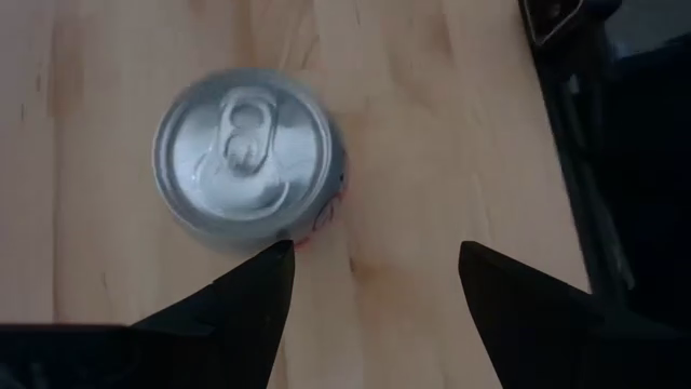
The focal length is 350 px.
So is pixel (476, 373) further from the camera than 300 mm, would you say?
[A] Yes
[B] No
B
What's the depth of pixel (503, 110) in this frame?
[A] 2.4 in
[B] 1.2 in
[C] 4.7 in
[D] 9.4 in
D
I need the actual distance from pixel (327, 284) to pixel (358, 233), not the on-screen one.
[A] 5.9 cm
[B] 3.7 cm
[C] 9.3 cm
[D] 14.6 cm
B
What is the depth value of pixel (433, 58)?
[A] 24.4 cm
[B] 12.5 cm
A
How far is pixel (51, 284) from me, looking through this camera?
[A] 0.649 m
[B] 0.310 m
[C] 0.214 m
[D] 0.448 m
C
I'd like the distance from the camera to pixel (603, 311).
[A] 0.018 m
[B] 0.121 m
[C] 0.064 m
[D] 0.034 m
C
